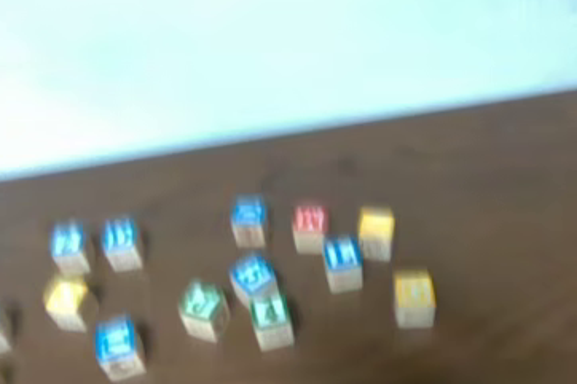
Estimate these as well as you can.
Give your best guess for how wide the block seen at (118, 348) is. approximately 1.4 in
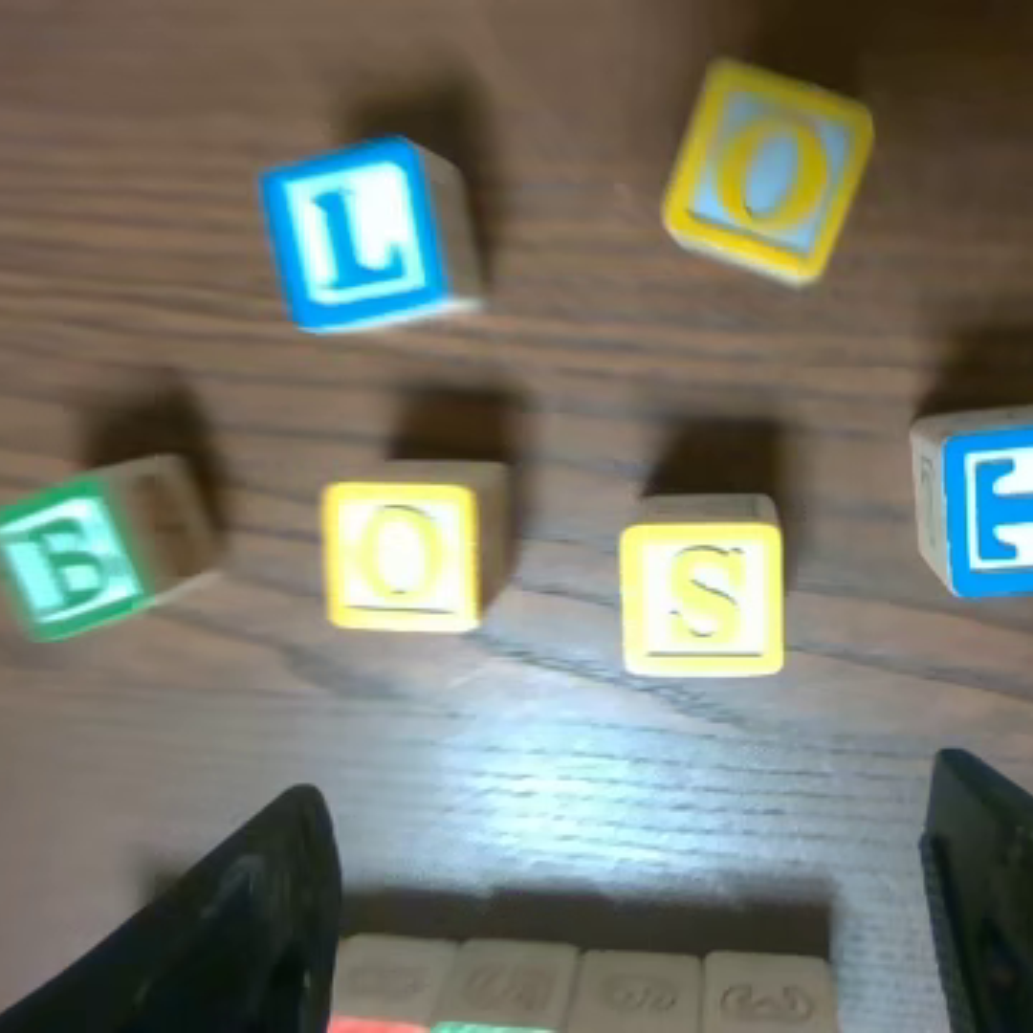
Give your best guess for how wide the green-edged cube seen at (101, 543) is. approximately 1.2 in
